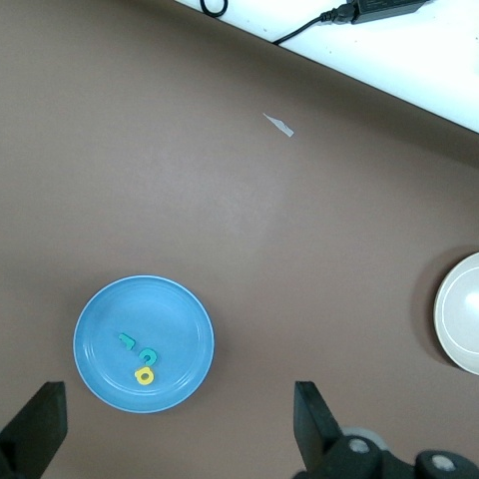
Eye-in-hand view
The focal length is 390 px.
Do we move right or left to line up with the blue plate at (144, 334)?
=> With respect to the fingers, the blue plate at (144, 334) is located on the left.
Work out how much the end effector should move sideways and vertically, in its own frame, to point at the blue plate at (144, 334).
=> In gripper coordinates, pointing the fingers straight at the blue plate at (144, 334) calls for a shift of 8.0 centimetres to the left and 10.6 centimetres down.
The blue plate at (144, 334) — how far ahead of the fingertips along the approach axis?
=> The approach-axis offset between the TCP and the blue plate at (144, 334) is 39.5 centimetres.
